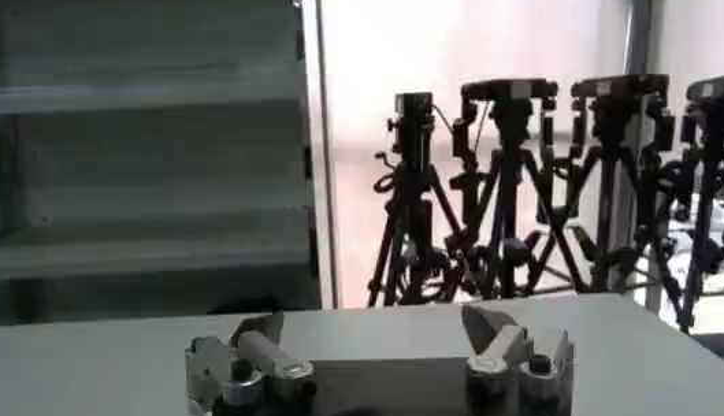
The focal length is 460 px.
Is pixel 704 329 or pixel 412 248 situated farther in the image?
pixel 704 329

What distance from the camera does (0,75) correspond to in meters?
1.309

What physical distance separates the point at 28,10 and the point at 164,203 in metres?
0.652

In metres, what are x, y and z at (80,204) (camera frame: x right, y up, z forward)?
(-0.849, 0.009, 1.361)

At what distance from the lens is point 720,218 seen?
116.9cm

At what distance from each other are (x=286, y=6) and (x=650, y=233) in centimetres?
115.7

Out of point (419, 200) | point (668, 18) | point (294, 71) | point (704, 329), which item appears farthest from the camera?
point (704, 329)

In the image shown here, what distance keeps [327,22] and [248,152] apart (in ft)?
1.608

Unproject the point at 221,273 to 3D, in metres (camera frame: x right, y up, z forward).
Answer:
(-0.431, -0.199, 1.382)

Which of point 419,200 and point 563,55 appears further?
point 563,55

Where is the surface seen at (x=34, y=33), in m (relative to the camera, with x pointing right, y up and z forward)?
(-0.935, 0.497, 1.308)

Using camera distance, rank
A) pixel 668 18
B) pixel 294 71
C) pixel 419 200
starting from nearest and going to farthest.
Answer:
pixel 419 200 → pixel 294 71 → pixel 668 18

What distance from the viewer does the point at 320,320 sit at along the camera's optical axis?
1.723 feet

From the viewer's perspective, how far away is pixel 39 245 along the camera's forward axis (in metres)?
1.161

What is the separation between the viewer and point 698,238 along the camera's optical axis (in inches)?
46.39

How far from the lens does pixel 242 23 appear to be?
132.8 centimetres

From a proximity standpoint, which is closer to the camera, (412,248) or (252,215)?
(412,248)

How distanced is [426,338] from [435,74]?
1203mm

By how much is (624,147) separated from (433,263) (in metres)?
0.593

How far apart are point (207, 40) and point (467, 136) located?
0.800 m

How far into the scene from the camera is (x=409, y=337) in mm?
476

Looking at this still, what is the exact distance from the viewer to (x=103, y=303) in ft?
4.553

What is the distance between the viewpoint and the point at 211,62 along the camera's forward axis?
134.2 centimetres
